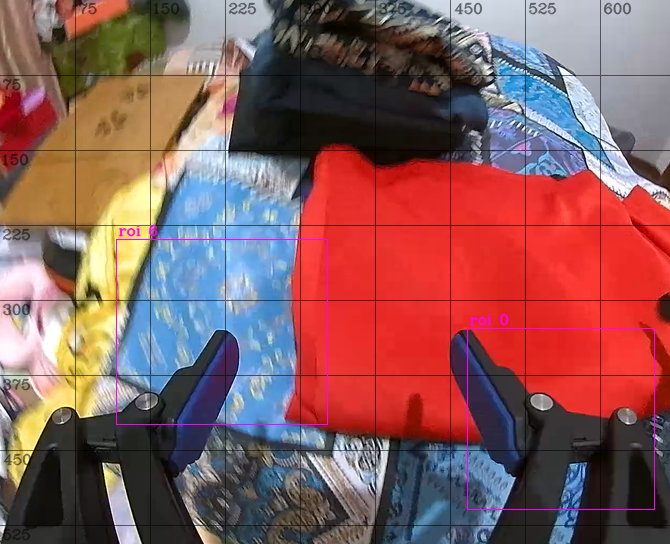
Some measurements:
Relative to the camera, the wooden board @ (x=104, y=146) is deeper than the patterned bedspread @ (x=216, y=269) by 209 millimeters.
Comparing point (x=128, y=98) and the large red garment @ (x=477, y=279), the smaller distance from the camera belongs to the large red garment @ (x=477, y=279).
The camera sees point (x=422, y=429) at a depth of 165 millimeters.
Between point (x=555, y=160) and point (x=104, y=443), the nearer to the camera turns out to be point (x=104, y=443).
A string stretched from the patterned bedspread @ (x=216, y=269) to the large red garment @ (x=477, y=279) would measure 199 millimeters.
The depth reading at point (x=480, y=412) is 84 millimeters.
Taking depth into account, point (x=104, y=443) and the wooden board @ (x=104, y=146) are 601 millimeters apart.
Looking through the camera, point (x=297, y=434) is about 204 millimeters away.
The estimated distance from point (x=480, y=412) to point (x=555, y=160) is 404 millimeters.
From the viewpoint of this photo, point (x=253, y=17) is 1137 millimeters away.
